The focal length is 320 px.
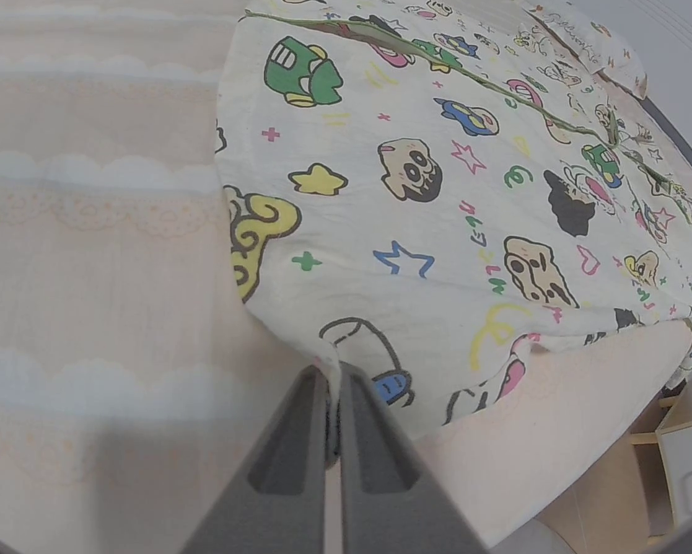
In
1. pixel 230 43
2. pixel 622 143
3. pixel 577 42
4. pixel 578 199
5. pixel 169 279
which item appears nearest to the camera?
pixel 169 279

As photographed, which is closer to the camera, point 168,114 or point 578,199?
point 168,114

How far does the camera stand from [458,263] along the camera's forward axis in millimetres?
128

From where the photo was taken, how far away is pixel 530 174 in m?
0.181

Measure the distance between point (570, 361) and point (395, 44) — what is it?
0.789 ft

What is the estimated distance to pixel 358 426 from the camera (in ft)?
0.240

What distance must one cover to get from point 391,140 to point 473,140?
0.064 meters

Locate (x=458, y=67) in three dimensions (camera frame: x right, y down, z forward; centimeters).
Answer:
(9.9, -17.2, 22.5)

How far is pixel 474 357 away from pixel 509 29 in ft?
2.063

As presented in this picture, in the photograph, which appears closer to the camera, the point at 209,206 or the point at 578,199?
the point at 209,206

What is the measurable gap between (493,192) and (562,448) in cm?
13.0

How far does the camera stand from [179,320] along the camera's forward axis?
9.2 cm

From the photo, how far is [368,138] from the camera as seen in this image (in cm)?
14.4

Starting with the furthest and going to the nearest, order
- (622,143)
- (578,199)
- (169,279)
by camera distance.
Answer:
(622,143) > (578,199) > (169,279)

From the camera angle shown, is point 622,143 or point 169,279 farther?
point 622,143

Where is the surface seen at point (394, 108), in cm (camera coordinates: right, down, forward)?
(2.9, -9.4, 16.4)

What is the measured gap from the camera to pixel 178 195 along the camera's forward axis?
107mm

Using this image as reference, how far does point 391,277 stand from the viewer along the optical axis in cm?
11.2

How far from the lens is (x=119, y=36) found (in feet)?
0.430

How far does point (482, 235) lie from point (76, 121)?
7.58 inches

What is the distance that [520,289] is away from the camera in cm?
13.5

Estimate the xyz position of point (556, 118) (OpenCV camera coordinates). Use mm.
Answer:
(209, -143, 253)

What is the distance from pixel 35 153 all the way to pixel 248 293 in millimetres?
109
